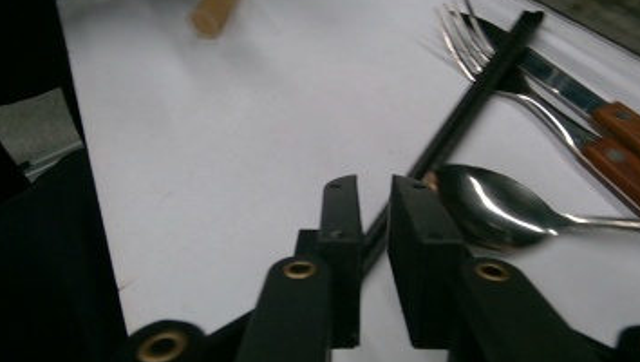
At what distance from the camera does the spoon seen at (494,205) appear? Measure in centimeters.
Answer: 14.7
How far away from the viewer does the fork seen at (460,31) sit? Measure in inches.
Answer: 8.7
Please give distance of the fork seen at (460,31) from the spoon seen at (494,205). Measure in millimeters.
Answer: 122
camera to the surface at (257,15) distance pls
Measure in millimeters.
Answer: 267
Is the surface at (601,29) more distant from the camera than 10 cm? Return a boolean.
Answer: true
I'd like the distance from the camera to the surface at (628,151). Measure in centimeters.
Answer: 15.2
